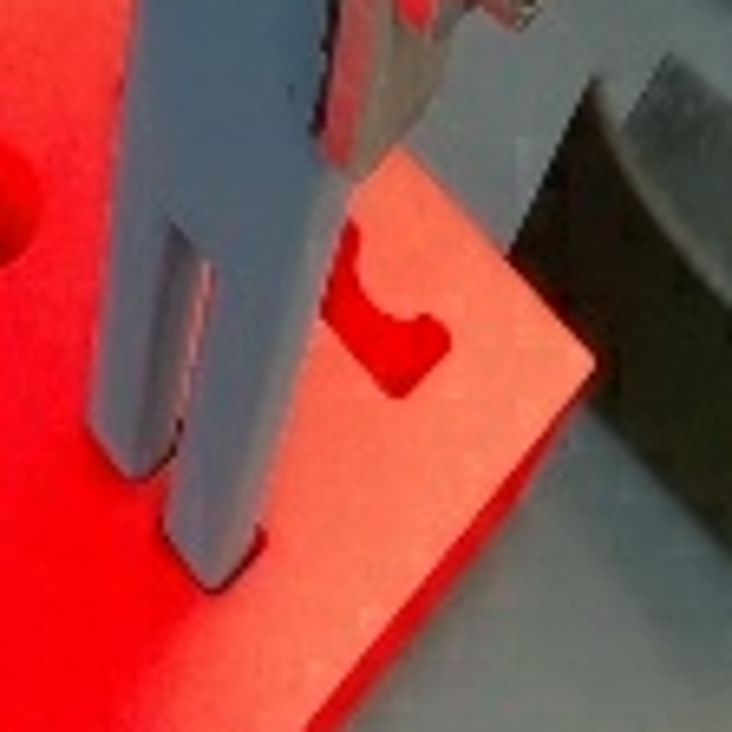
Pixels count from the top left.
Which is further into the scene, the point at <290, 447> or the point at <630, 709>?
the point at <630, 709>
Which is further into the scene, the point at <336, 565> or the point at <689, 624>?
the point at <689, 624>
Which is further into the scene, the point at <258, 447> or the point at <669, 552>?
the point at <669, 552>
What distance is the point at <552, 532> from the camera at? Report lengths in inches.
about 12.2 inches
